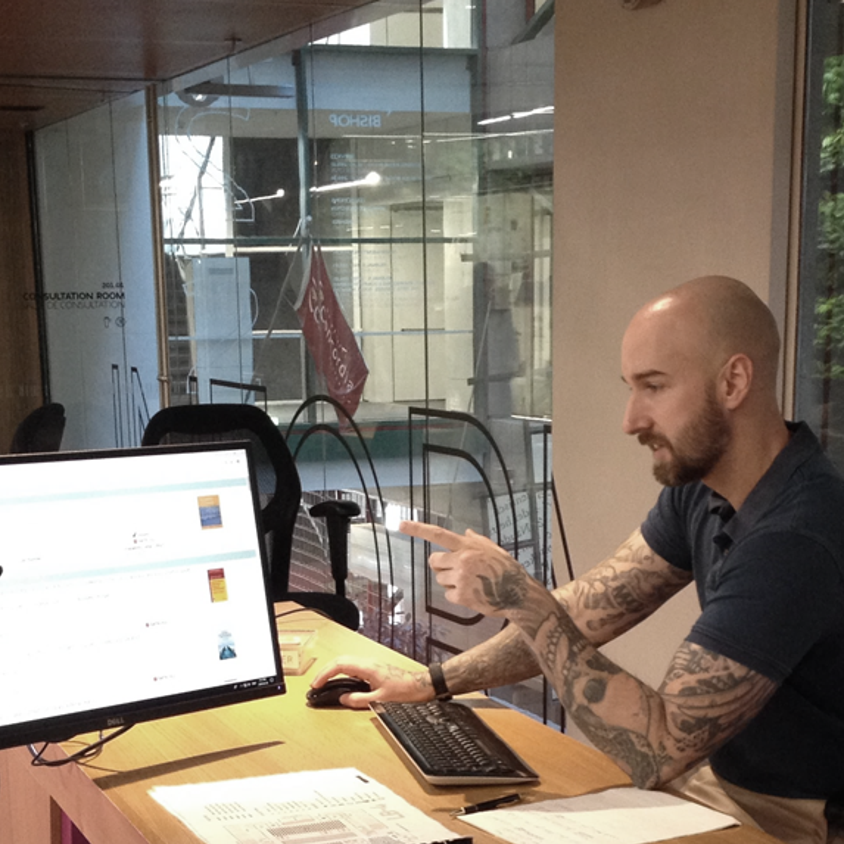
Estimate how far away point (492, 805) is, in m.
1.78
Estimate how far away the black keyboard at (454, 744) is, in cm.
198.4
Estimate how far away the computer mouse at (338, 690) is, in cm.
228.3
